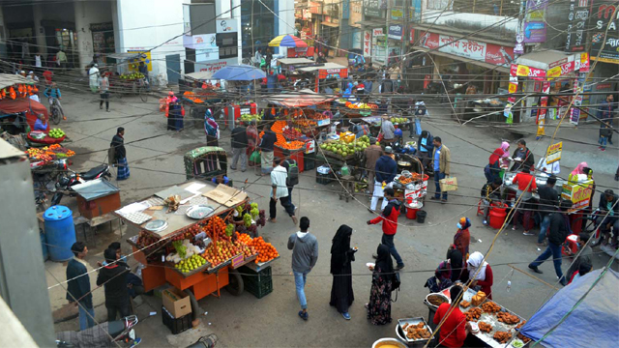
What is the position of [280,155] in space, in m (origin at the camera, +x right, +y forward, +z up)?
(-0.89, 15.76, 0.57)

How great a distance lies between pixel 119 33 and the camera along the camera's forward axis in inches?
1094

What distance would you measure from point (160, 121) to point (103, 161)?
17.6 ft

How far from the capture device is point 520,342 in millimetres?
7508

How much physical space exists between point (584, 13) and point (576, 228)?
34.9 feet

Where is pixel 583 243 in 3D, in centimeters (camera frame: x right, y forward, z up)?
(535, 1021, -135)

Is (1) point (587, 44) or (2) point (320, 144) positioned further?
(1) point (587, 44)

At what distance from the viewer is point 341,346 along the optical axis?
8297 mm

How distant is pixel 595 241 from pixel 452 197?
145 inches

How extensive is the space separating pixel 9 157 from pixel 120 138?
1310 centimetres

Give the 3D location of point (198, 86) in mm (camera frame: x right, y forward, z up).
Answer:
(-4912, 23219, 3882)

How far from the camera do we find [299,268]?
8.82 metres

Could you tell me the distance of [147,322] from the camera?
8.81 meters

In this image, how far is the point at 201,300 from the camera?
31.1ft

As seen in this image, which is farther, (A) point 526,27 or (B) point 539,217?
(A) point 526,27

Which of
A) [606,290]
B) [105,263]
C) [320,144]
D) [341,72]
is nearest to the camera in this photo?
[606,290]

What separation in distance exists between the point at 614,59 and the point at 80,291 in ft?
59.3

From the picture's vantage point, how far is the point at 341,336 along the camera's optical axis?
8.53 meters

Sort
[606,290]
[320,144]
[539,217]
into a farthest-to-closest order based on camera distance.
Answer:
[320,144]
[539,217]
[606,290]

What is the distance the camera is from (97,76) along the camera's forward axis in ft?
77.6

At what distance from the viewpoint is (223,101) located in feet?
65.3

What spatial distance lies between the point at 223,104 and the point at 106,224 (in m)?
7.14

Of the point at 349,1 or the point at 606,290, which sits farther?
the point at 349,1
